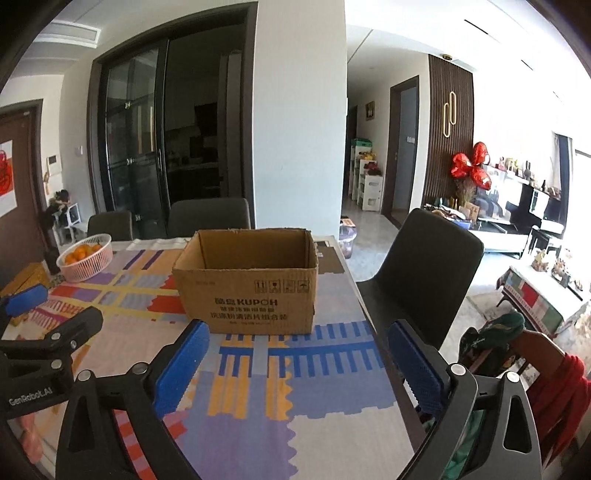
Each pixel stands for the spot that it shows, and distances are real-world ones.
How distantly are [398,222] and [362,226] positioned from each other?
2.060 feet

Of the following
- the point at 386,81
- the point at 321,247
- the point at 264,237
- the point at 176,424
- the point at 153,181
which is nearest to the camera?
the point at 176,424

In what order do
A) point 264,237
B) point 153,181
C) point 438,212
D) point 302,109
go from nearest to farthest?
1. point 264,237
2. point 302,109
3. point 153,181
4. point 438,212

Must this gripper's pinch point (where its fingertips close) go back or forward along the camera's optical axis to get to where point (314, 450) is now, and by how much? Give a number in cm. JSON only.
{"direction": "forward", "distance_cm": 8.2}

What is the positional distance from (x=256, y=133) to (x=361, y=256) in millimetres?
1543

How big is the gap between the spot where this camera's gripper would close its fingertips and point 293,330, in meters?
0.282

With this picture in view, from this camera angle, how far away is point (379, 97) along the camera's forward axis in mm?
3048

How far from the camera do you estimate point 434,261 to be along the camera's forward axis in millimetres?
648

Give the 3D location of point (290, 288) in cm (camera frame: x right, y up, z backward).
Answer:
(-1.3, -5.1, -34.0)

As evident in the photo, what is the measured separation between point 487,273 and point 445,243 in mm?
2102

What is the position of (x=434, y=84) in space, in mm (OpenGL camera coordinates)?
(1455, 1821, -1600)

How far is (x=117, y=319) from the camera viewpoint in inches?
15.24

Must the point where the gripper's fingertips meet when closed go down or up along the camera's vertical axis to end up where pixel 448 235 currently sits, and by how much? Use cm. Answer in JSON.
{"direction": "up", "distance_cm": 9.9}

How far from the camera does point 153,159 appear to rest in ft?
4.627

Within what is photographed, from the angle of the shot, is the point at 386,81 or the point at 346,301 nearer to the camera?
the point at 346,301

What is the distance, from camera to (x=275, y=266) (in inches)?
19.24

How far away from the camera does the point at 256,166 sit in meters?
1.380

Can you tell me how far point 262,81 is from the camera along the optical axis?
3.641 feet

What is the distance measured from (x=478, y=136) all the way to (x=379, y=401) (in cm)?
302.3

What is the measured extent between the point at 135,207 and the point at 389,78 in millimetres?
3731

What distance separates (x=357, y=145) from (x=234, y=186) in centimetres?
299.5

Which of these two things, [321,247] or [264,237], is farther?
[321,247]

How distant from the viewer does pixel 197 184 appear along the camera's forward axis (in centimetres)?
322.2

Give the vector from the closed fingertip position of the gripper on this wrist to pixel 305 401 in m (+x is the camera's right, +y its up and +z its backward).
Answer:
(0.008, -0.177, -0.151)

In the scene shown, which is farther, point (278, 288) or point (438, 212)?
point (438, 212)

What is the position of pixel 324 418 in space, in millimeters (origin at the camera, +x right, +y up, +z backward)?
(35, -228, -256)

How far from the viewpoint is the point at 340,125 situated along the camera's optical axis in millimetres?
1271
